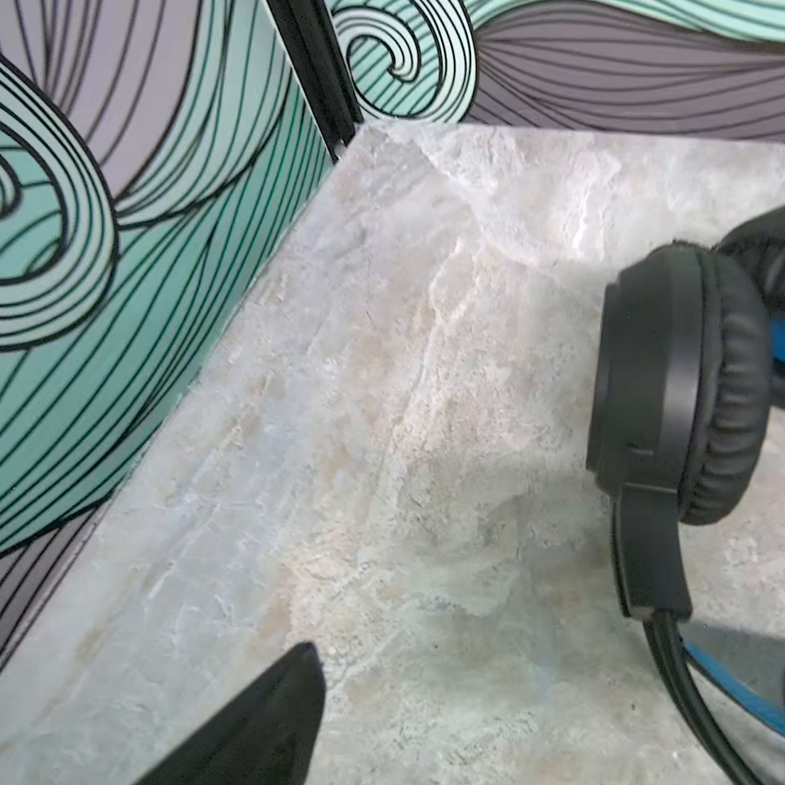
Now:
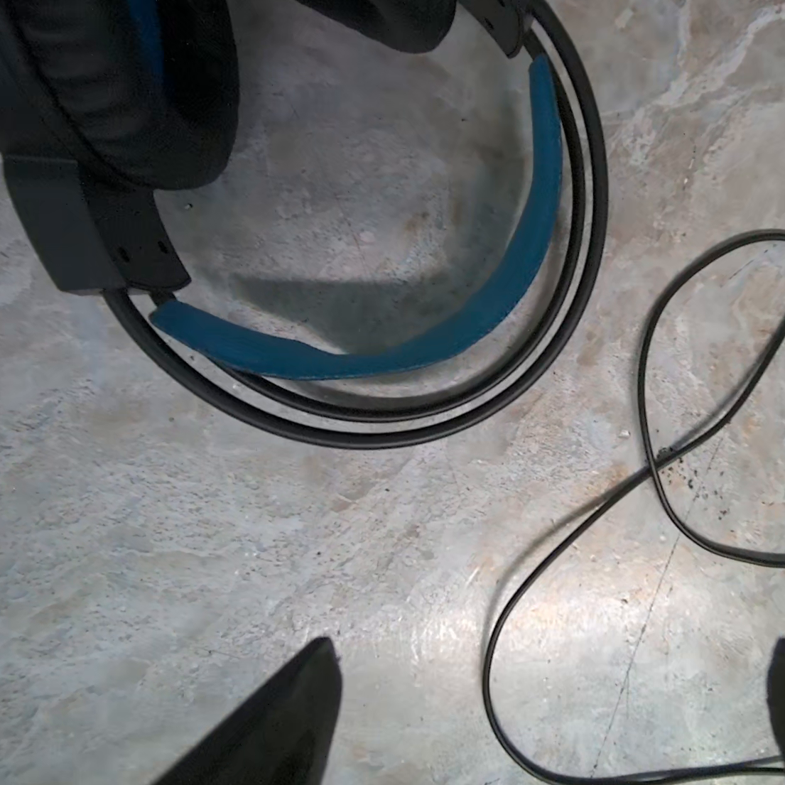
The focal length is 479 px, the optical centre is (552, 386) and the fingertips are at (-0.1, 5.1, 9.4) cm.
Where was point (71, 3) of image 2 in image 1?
[754, 379]
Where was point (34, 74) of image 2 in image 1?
[710, 423]
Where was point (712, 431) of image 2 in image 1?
out of view
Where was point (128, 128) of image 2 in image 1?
[739, 468]
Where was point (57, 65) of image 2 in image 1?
[730, 417]
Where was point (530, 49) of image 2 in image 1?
out of view
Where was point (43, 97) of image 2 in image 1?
[705, 440]
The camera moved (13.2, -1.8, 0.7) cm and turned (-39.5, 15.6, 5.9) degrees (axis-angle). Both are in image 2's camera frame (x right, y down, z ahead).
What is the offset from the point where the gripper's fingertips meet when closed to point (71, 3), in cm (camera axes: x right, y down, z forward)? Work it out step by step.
Match in image 1: (754, 379)
Lens distortion: small
Corrected for the turn = (754, 379) rotated by (39.5, -15.6, -5.9) degrees = (624, -25)
Shift in x = 624 - 71 = 553 px
Pixels from centre = 624 - 552 = 72 px
Depth = (focal length * move right - pixels from centre * move ahead) / shift = (479 * 13.2 - 72 * 0.7) / 553 = (6322.8 - 50.4) / 553 = 6272.4 / 553 = 11.3 cm
Right of the camera: about -11.3 cm
Down from the camera: about -8.5 cm
From the fingertips = (right, down, depth) - fingertips = (-11.3, -8.5, 11.3) - (-0.1, 5.1, 9.4) = (-11.2, -13.6, 1.9) cm
Between the fingers? no
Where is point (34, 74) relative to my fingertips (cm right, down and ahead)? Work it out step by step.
Match in image 1: (710, 423)
Lens distortion: small
Corrected for the turn = (710, 423) rotated by (39.5, -15.6, -5.9) degrees = (572, 43)
Shift in x = 572 - 34 = 538 px
Pixels from centre = 572 - 552 = 20 px
Depth = (focal length * move right - pixels from centre * move ahead) / shift = (479 * 13.2 - 20 * 0.7) / 538 = (6322.8 - 14) / 538 = 6308.8 / 538 = 11.7 cm
Right of the camera: about -12.7 cm
Down from the camera: about -7.2 cm
From the fingertips = (right, down, depth) - fingertips = (-12.7, -7.2, 11.7) - (-0.1, 5.1, 9.4) = (-12.6, -12.3, 2.3) cm
Between the fingers? no
